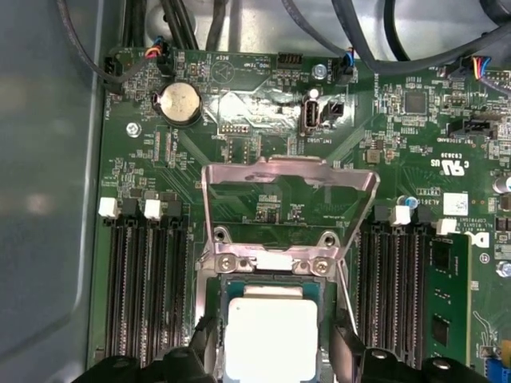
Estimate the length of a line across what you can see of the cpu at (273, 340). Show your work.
Real size ≈ 4.5 cm
Endpoints: (223, 340), (317, 340)
Size in the image = 317 - 223 = 94 px
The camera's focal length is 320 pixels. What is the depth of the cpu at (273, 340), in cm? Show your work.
Distance = focal length × real size / size in the image = 320 × 4.5 / 94 = 15.3 cm
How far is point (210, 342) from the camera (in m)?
0.13
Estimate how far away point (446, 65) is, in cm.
16.7
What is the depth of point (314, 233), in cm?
16.2
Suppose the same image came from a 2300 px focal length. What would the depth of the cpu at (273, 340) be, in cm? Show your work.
Distance = focal length × real size / size in the image = 2300 × 4.5 / 94 = 110.1 cm
